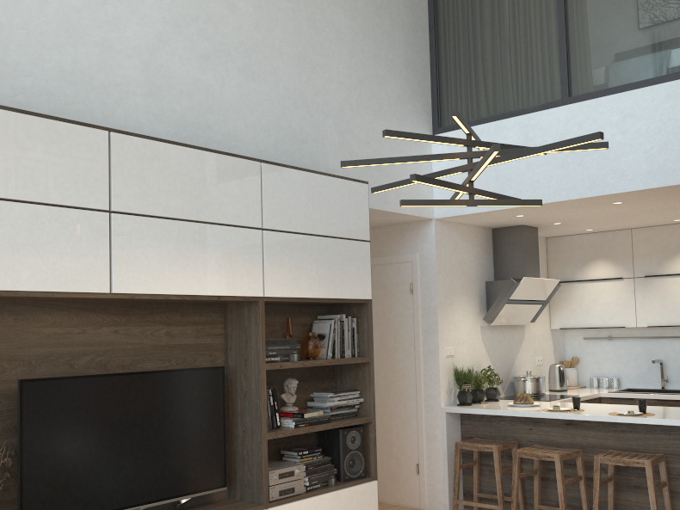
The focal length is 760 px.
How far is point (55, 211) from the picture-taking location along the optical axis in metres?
3.39

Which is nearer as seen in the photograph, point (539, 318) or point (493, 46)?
point (493, 46)

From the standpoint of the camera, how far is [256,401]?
4.30 metres

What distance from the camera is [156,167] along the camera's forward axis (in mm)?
3834

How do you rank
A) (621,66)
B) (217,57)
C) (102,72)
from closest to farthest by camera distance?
(102,72), (217,57), (621,66)

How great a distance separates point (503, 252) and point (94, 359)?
4.23 meters

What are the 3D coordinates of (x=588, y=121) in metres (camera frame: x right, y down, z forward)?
(1.78, -0.96, 5.57)

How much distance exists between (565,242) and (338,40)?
138 inches

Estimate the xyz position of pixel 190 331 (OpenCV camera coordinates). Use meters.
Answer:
(-0.85, 0.44, 4.32)

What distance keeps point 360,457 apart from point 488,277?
2632 mm

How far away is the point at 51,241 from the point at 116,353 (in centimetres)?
82

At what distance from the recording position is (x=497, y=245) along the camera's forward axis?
23.2 feet

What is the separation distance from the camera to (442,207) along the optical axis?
6327 mm

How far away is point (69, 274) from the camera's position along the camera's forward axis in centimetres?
341

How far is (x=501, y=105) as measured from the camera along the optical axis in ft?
20.0

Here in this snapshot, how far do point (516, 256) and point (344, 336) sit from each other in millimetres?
2519

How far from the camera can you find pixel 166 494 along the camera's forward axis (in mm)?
3930

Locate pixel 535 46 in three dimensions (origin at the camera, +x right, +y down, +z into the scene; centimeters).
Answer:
(149, -159, 593)

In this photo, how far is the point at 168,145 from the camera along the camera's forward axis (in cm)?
390

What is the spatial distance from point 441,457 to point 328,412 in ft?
5.77

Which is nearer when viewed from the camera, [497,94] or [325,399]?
[325,399]

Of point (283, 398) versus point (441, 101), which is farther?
point (441, 101)

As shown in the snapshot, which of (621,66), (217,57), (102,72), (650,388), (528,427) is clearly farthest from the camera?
(650,388)
